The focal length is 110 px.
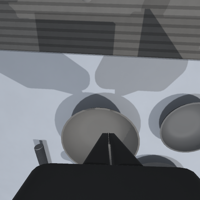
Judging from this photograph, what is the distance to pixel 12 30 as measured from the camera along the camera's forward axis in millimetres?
792

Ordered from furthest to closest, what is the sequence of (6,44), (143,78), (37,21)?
1. (6,44)
2. (37,21)
3. (143,78)

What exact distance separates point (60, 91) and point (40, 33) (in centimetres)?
79.4

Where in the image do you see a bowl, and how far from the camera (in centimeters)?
(91, 129), 24.7 centimeters

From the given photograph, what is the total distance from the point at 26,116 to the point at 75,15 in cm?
76.3

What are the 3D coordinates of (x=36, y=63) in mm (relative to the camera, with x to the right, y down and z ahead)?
(-119, -68, 209)

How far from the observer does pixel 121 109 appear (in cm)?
23.0

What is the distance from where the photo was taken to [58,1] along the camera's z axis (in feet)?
2.34

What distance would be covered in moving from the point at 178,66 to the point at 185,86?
4.0 cm

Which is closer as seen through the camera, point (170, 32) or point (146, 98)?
point (146, 98)

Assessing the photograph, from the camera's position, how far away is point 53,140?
0.891 feet

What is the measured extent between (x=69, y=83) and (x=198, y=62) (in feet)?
0.76

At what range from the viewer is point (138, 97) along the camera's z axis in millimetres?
218

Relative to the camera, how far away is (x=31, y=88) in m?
0.23

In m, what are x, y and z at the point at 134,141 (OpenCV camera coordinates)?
(0.067, 0.081, 0.218)

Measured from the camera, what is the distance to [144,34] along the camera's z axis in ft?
2.44

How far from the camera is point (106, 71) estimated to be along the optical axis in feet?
0.67
